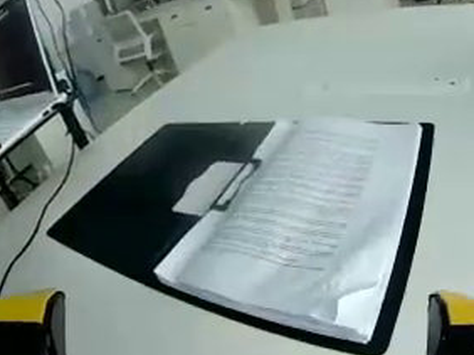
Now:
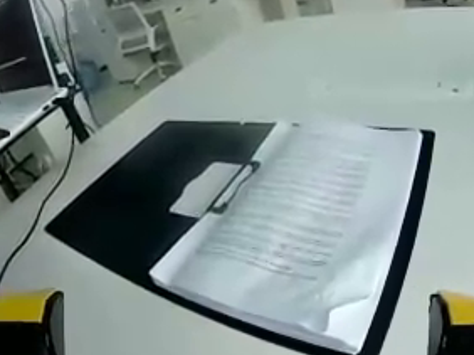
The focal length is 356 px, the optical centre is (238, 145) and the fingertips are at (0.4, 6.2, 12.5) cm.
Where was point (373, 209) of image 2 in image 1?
[377, 200]
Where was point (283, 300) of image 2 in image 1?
[290, 291]
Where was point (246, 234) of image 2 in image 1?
[250, 229]
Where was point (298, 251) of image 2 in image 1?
[304, 243]
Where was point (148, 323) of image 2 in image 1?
[152, 320]
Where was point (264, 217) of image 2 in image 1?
[267, 212]
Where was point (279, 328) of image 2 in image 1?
[287, 320]
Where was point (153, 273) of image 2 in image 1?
[158, 271]
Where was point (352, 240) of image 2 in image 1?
[357, 231]
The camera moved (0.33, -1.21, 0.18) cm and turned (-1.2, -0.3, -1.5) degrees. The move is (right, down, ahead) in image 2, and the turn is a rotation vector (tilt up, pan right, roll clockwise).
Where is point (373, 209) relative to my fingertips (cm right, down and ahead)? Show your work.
Same point in image 1: (377, 200)
Lens distortion: small
With the camera's turn undone = (377, 200) rotated by (1.2, 0.3, 1.5) degrees = (377, 196)
Disparity in y = 196 - 209 = -13 px
Pixels from centre = 196 - 145 = 51 px
Depth = (focal length * move down - pixels from centre * move ahead) / disparity = (356 * (-1.21) - 51 * 0.18) / (-13) = (-430.76 - 9.18) / (-13) = -439.94 / (-13) = 33.8 cm
Right of the camera: about 13.7 cm
Down from the camera: about 6.4 cm
Offset = (right, down, depth) - fingertips = (13.7, 6.4, 33.8) - (0.4, 6.2, 12.5) = (13.3, 0.2, 21.3) cm
Between the fingers? no
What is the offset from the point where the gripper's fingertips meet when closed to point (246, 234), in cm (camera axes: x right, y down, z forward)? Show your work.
Same point in image 1: (250, 229)
Lens distortion: small
With the camera's turn undone = (250, 229) rotated by (1.2, 0.3, 1.5) degrees = (250, 221)
Disparity in y = 221 - 234 = -13 px
Pixels from centre = 221 - 145 = 76 px
Depth = (focal length * move down - pixels from centre * move ahead) / disparity = (356 * (-1.21) - 76 * 0.18) / (-13) = (-430.76 - 13.68) / (-13) = -444.44 / (-13) = 34.2 cm
Right of the camera: about 0.8 cm
Down from the camera: about 8.7 cm
Offset = (right, down, depth) - fingertips = (0.8, 8.7, 34.2) - (0.4, 6.2, 12.5) = (0.4, 2.5, 21.7) cm
Between the fingers? no
